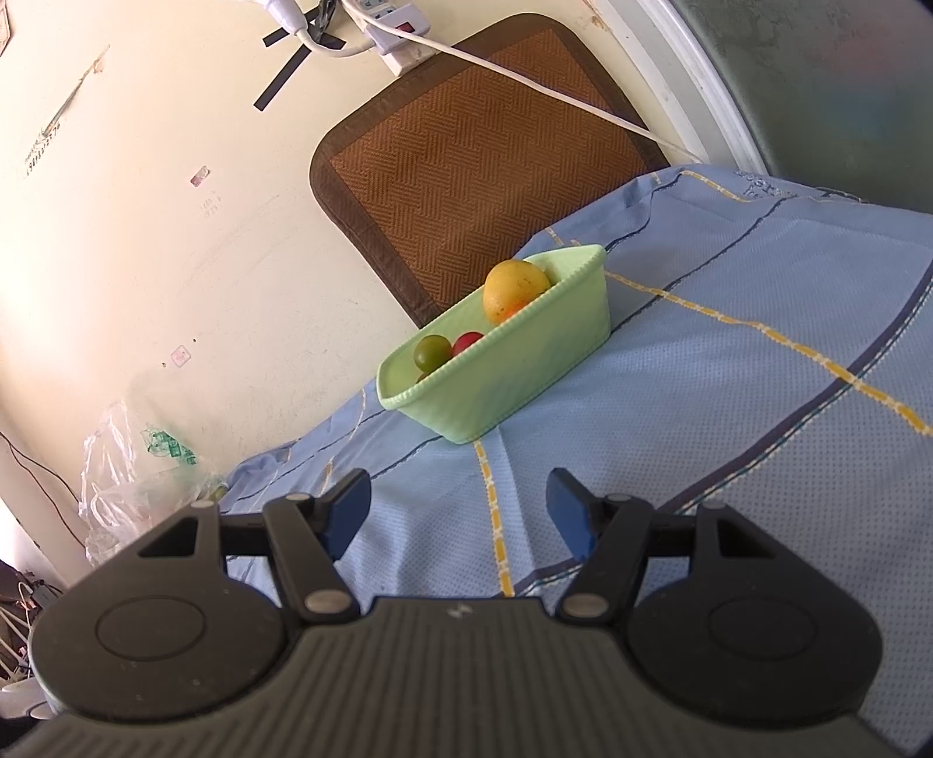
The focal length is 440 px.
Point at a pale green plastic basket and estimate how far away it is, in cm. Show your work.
Pixel: (519, 356)
Edge pixels: (406, 414), (603, 272)
Apparent size = √((603 - 406)² + (414 - 272)²) = 243 px
True size ≈ 14.5 cm
Distance from the camera = focal length × true size / apparent size = 440 × 14.5 / 243 = 26.3 cm
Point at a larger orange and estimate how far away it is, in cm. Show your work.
Pixel: (513, 283)
Edge pixels: (483, 305), (536, 266)
Apparent size = √((536 - 483)² + (305 - 266)²) = 66 px
True size ≈ 5.4 cm
Distance from the camera = focal length × true size / apparent size = 440 × 5.4 / 66 = 36.0 cm
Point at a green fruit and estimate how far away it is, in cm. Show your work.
Pixel: (432, 351)
Edge pixels: (415, 364), (447, 340)
Apparent size = √((447 - 415)² + (364 - 340)²) = 40 px
True size ≈ 2.7 cm
Distance from the camera = focal length × true size / apparent size = 440 × 2.7 / 40 = 29.7 cm
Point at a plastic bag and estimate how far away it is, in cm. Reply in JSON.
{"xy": [140, 474], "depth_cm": 53.5}
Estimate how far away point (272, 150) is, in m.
0.455
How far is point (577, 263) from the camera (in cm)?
29.9
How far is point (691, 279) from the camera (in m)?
0.253
